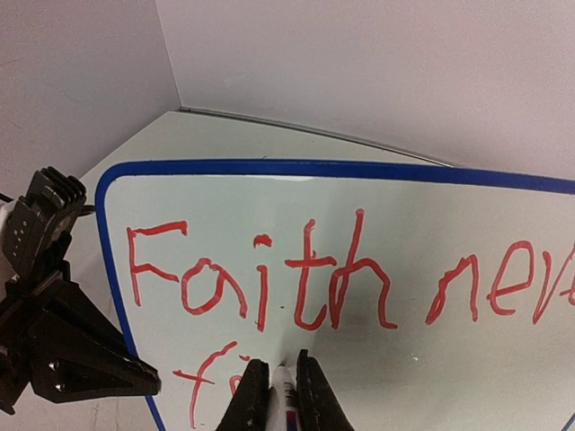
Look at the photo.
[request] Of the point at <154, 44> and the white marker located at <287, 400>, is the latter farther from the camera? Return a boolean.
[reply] false
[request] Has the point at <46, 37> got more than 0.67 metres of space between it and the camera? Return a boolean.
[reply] false
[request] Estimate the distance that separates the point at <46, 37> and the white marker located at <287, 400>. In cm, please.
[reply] 58.9 centimetres
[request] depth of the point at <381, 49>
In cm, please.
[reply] 38.4 centimetres
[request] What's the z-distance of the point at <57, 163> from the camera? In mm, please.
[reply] 454 millimetres
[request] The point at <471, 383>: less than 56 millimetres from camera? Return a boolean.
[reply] false
